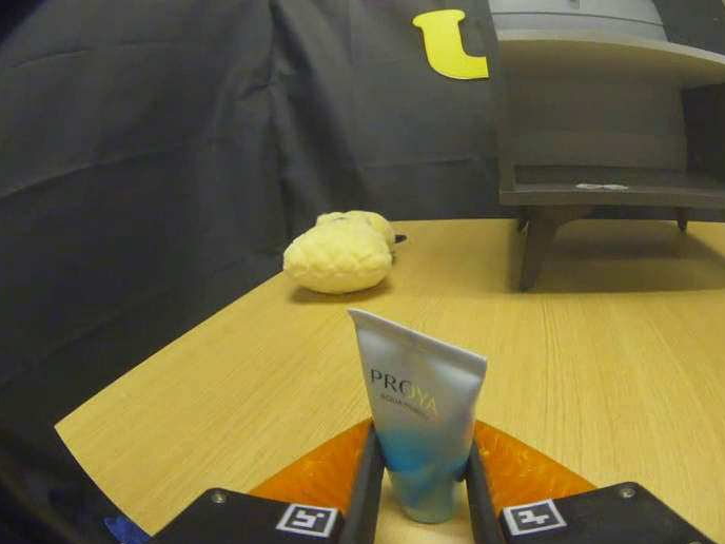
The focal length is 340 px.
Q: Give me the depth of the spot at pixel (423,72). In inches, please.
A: 29.6 in
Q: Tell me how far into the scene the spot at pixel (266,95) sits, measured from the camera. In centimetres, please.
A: 79.9 cm
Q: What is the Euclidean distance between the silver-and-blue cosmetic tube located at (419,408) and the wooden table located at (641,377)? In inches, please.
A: 7.6 in
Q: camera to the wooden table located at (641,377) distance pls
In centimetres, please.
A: 17.3 cm
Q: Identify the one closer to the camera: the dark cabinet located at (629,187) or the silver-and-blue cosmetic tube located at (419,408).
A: the silver-and-blue cosmetic tube
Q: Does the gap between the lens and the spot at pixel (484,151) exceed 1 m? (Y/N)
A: N
